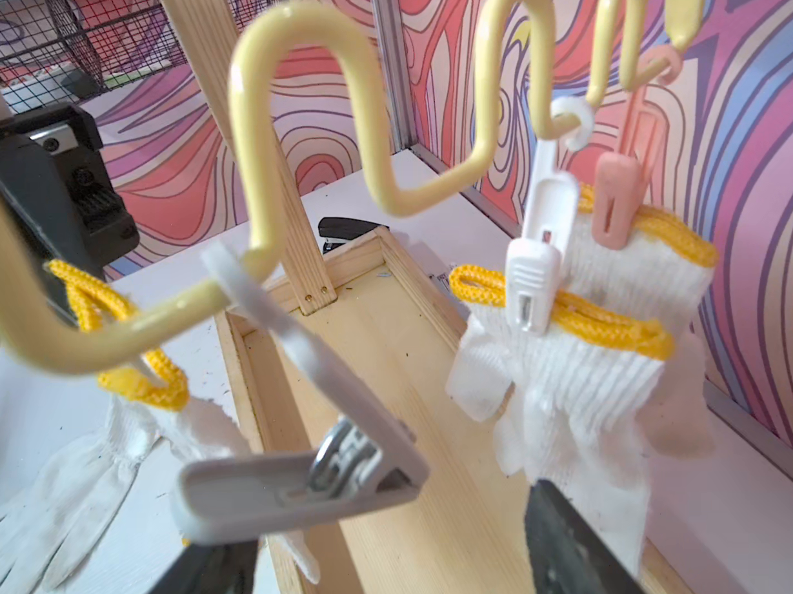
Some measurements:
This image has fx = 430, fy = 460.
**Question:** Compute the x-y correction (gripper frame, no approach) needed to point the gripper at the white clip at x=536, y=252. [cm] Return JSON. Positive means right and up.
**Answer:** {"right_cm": 4.1, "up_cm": 3.1}

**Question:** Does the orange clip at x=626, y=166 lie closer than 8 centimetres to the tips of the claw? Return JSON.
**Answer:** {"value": false}

